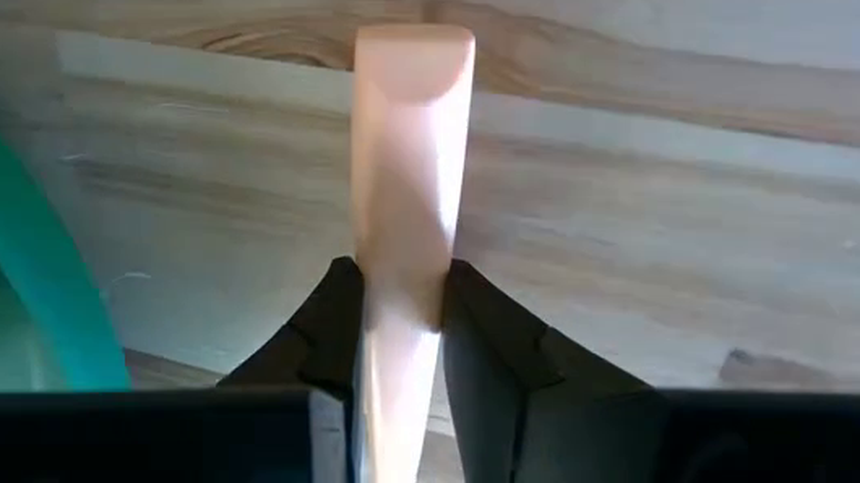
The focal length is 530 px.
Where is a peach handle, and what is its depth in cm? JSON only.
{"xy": [414, 59], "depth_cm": 8.5}
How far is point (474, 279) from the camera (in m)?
0.094
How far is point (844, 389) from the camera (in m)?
0.105
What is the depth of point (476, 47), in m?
0.098
